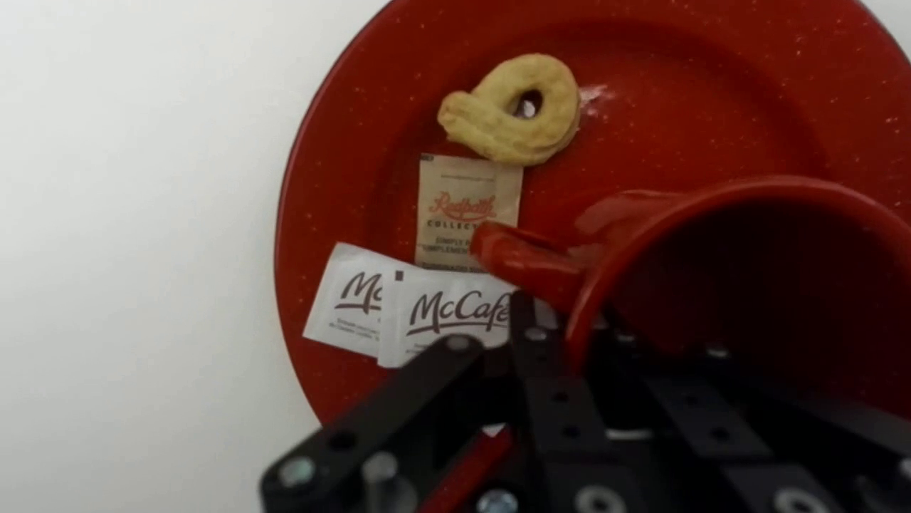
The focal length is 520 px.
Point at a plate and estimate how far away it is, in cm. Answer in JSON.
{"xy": [697, 100], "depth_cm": 21.1}
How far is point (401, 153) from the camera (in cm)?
21.4
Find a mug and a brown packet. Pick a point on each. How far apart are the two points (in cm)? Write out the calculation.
Mug: at (755, 298), depth ≈ 18.3 cm
Brown packet: at (465, 202), depth ≈ 22.0 cm
Gap across the image ≈ 10.7 cm
Depth gap = 22.0 − 18.3 = 3.7 cm
Straight-line distance = √(gap across the image² + depth gap²) = √(10.7² + 3.7²) = 11.3 cm
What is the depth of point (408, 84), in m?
0.20
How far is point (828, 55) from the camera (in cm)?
19.1
